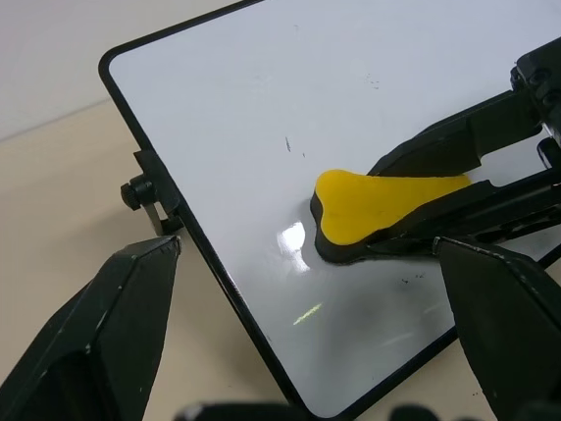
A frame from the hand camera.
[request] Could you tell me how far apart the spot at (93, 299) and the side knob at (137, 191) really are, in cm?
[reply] About 10.2 cm.
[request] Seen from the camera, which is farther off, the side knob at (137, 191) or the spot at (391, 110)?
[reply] The spot at (391, 110) is deeper.
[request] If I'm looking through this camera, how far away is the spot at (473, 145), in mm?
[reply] That's 155 mm.
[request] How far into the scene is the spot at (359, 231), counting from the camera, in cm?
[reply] That's 14.9 cm.
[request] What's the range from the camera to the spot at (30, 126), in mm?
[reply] Roughly 328 mm from the viewpoint.
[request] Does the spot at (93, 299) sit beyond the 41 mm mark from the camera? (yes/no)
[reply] yes
